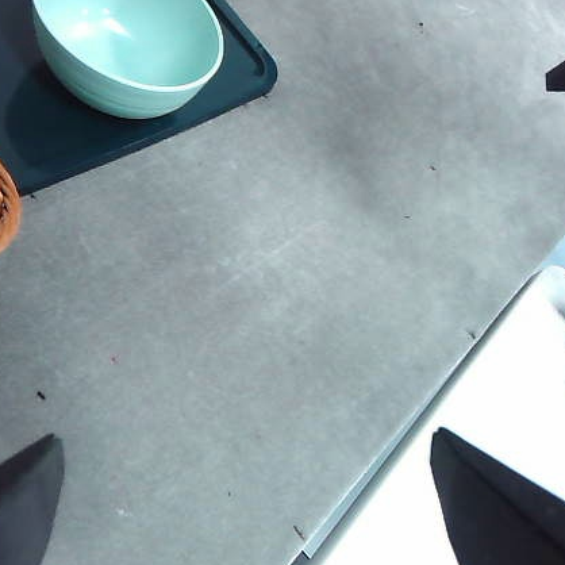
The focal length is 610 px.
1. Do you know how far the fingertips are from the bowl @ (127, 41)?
39.0cm
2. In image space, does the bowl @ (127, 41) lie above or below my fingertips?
above
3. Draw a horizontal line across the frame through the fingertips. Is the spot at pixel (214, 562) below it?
yes
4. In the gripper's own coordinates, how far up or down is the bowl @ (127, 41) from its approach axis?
9.1cm up
